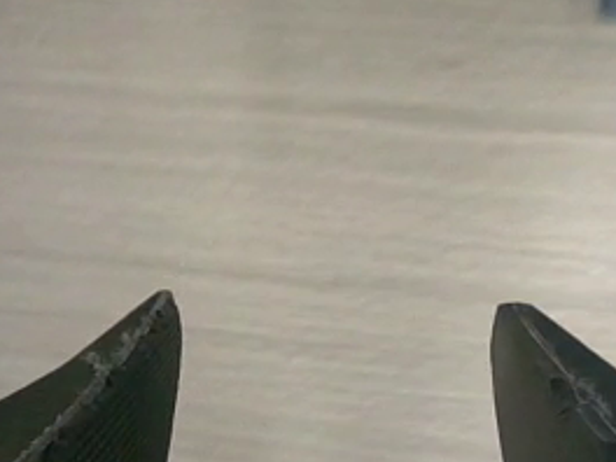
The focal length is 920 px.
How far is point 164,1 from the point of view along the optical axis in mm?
328

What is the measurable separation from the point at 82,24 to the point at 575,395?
0.280 m

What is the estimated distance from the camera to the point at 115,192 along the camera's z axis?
357mm

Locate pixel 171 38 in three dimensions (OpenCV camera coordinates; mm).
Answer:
(-49, -69, 332)

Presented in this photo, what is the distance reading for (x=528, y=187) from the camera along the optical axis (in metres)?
0.316

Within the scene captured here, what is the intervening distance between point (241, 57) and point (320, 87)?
0.101 ft

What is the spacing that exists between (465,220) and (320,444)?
0.111 m

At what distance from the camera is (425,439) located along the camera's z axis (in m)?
0.356

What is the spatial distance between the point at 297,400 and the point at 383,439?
37 mm

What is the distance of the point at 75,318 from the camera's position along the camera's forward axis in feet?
1.243

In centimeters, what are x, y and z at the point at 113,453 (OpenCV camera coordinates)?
(-2.2, 2.6, 10.7)

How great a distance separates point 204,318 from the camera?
36.4cm

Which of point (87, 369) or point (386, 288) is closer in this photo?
point (87, 369)

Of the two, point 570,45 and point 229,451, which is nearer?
point 570,45

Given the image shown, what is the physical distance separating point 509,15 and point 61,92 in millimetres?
168

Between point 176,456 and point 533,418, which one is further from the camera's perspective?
point 176,456

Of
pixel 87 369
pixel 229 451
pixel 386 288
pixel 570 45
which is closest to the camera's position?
pixel 87 369

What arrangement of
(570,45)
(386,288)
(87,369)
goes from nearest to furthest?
(87,369)
(570,45)
(386,288)

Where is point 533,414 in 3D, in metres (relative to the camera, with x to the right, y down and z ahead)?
(0.029, 0.024, 0.118)

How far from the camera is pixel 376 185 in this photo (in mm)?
329

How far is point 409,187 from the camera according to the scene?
1.071ft

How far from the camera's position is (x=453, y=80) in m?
0.311

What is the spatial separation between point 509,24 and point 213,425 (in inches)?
7.78
